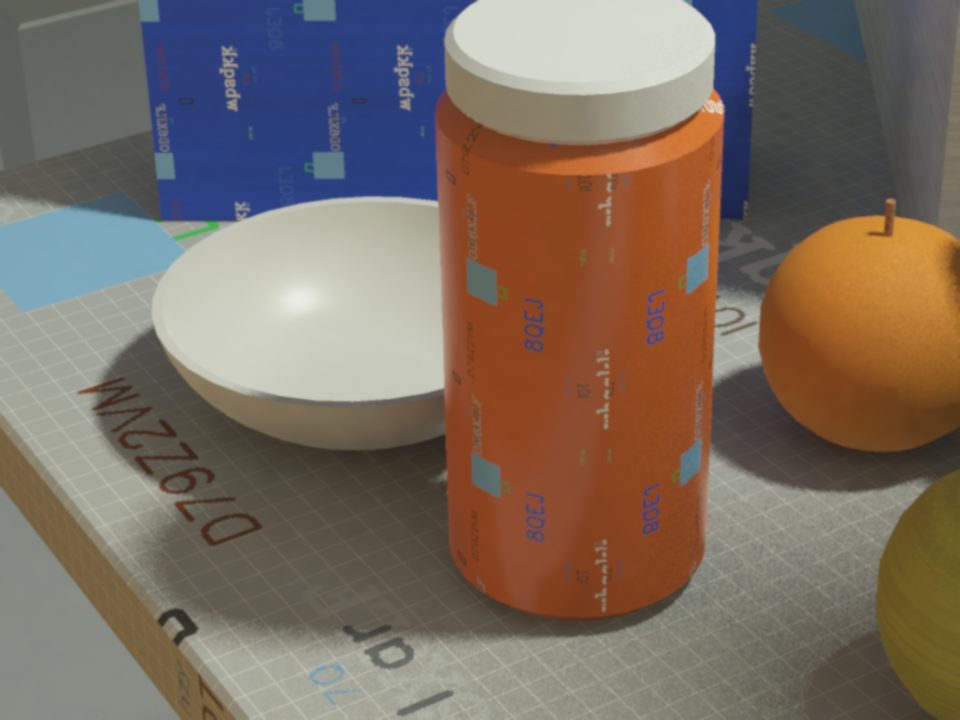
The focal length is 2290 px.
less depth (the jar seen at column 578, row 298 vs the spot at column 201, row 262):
the jar seen at column 578, row 298
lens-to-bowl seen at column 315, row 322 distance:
69 centimeters
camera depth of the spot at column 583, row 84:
49 centimeters
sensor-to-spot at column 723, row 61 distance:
72 centimeters
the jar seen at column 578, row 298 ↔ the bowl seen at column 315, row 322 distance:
19 centimeters
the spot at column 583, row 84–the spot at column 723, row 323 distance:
21 centimeters
